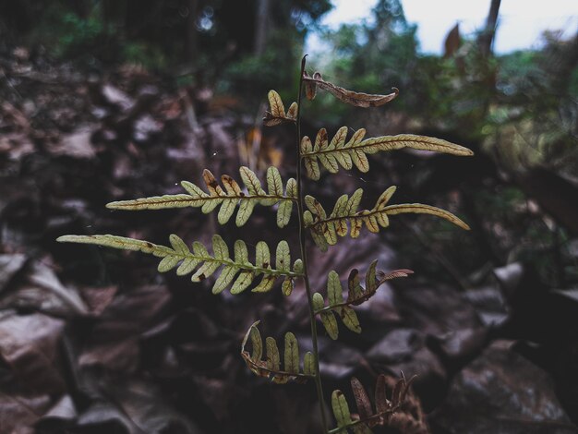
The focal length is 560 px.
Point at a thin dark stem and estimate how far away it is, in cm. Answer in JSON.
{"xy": [305, 259], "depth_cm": 19.4}
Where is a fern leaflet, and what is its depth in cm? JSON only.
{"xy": [210, 260], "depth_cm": 18.9}
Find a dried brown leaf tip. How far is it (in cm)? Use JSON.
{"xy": [345, 92], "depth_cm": 17.4}
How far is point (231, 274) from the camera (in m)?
0.19
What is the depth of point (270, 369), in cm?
19.7
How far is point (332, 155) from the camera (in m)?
0.19
